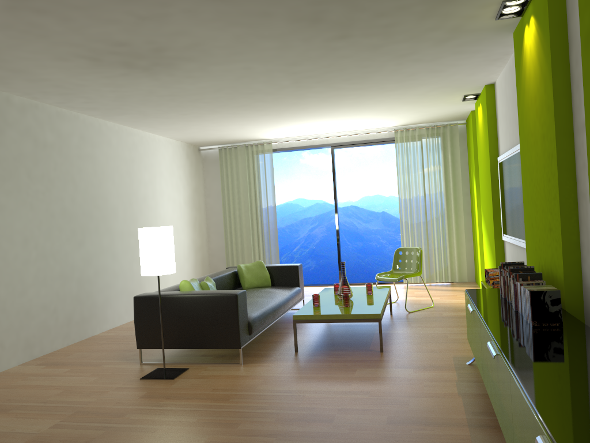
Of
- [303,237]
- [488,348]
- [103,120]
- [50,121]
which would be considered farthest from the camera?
[303,237]

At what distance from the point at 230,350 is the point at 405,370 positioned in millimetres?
1765

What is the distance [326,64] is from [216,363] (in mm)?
2878

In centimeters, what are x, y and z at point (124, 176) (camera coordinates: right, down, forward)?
(-230, -61, 689)

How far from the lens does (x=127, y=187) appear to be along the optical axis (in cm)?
693

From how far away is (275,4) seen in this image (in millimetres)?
3312

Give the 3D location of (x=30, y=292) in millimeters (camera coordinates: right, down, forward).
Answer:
(-2649, 708, 5124)

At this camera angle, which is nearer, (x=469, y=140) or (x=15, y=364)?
(x=15, y=364)

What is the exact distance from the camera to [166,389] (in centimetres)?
391

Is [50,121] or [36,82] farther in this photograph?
[50,121]

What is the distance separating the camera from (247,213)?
29.9 feet

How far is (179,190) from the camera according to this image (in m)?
8.45

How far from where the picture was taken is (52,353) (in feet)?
17.4

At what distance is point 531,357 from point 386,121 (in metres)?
6.15

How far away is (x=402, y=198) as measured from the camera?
8.48 m

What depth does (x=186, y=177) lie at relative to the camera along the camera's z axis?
8.73 metres

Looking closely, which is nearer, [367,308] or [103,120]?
[367,308]

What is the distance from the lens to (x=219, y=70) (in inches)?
185

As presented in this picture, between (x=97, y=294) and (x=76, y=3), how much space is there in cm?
391

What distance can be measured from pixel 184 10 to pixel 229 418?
104 inches

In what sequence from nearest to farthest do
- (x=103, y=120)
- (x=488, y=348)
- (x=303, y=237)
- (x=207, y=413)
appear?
(x=488, y=348) < (x=207, y=413) < (x=103, y=120) < (x=303, y=237)

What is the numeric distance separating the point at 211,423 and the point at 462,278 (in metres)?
6.06

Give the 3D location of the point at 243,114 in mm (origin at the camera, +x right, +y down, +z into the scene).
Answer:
(-677, -1404, 6712)
